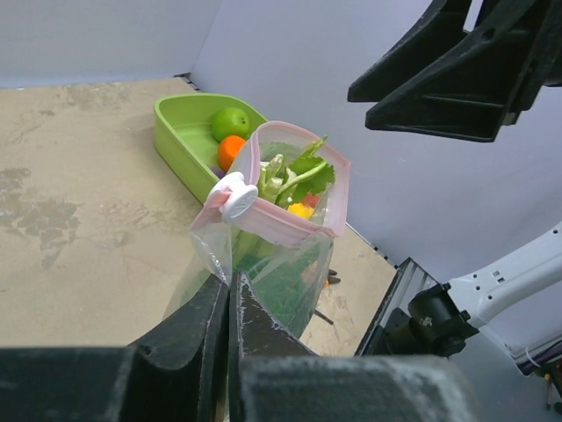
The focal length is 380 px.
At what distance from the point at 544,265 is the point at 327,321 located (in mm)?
304

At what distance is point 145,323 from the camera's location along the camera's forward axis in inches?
17.62

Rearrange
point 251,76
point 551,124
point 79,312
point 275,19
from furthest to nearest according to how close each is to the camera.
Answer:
point 251,76, point 275,19, point 551,124, point 79,312

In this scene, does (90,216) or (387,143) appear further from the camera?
(387,143)

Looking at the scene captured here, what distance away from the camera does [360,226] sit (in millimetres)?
924

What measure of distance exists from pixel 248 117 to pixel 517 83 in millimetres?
622

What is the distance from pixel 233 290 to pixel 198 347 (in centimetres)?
4.3

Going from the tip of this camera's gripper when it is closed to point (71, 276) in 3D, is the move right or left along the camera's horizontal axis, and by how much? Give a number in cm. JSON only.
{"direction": "left", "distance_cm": 23.3}

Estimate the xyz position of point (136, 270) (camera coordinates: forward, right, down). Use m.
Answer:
(0.491, -0.193, 0.079)

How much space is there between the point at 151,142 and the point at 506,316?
0.810m

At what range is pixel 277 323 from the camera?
0.298ft

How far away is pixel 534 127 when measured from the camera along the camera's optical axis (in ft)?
2.327

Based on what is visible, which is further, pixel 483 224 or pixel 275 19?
pixel 275 19

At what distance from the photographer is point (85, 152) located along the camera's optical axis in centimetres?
58.8

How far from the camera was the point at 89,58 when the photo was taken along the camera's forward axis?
0.712 m

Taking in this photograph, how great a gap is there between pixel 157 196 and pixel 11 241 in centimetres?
22.6

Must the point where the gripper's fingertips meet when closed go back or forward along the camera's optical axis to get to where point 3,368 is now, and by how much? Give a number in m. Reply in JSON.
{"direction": "back", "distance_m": 0.118}

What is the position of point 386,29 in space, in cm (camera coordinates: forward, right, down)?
(76.8, 20.8, -36.0)

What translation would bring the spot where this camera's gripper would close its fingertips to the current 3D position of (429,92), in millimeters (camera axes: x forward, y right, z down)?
(99, 113, -100)

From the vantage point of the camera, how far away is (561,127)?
2.267ft

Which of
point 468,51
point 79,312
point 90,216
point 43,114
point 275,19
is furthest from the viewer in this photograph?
point 275,19

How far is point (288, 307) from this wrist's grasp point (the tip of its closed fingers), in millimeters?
35

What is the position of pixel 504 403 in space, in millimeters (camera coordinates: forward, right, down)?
(705, 398, 344)

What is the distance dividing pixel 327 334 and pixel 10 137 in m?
0.564

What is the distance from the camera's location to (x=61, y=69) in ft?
2.228

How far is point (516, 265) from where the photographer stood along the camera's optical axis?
525 mm

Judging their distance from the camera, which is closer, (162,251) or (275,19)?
(162,251)
